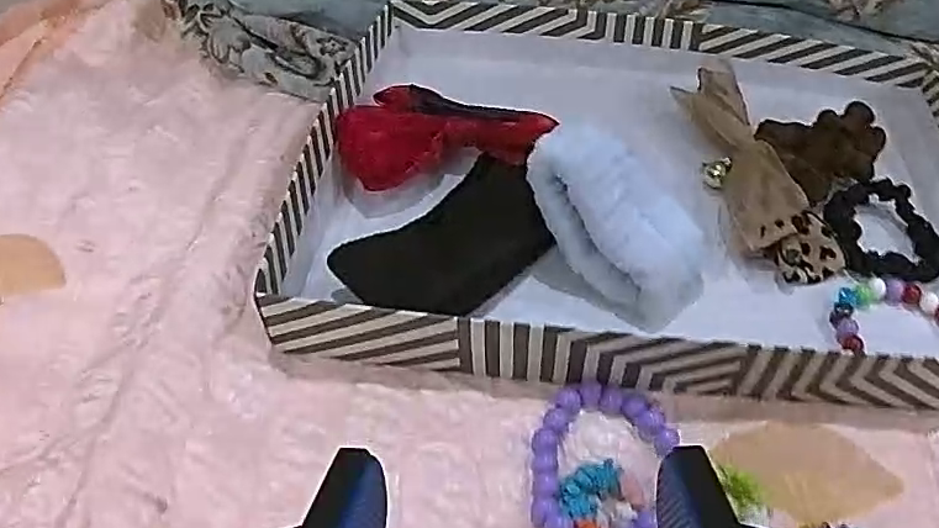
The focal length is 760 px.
Operator: Could you say which is larger in real life, the white scrunchie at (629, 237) or the zigzag-striped tray at (766, 348)?
Robot: zigzag-striped tray
Operator: Answer right or left: where is the striped box at (383, 337) relative to the white scrunchie in the photo?
Robot: left
Operator: If the robot picked up the zigzag-striped tray at (766, 348), which horizontal direction would it need to carry it to reach the striped box at (383, 337)?
Robot: left
Operator: On the screen, to get to the white scrunchie, which vertical direction does the striped box at (383, 337) need to take?
Robot: up
